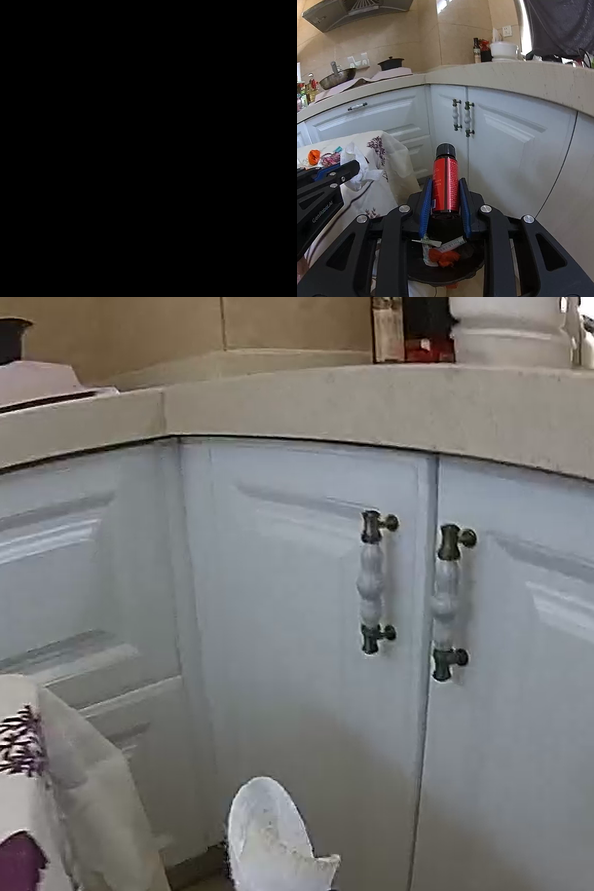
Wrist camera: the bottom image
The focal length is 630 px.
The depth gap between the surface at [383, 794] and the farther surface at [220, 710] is 0.259m.
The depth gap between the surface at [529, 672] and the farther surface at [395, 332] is 0.436m.
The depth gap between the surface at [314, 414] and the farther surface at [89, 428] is 0.160m.
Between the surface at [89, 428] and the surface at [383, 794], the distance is 0.504m.
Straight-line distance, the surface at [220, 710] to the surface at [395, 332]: 0.596m.
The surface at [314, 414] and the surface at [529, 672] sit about 0.264m from each other.
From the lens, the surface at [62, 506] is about 0.685m away.
